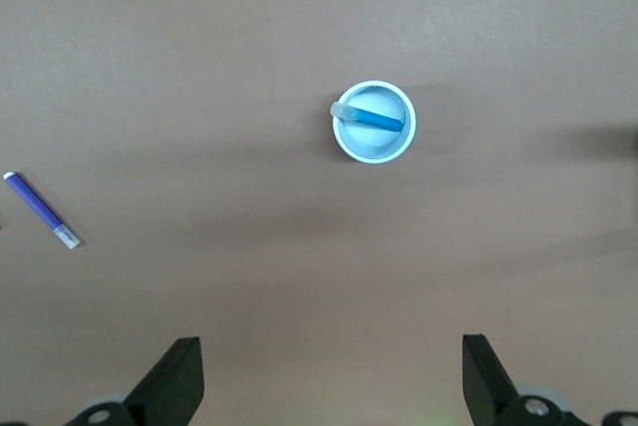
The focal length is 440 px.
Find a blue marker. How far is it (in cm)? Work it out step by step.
Pixel: (14, 180)
Endpoints: (8, 173), (76, 246)
Size in pixels = √((76 − 8)² + (246 − 173)²) = 100 px
True size ≈ 13.1 cm
Distance = focal length × true size ÷ size in pixels = 440 × 13.1 ÷ 100 = 57.6 cm
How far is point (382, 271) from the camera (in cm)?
62.5
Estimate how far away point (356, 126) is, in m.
0.565
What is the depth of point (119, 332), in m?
0.662
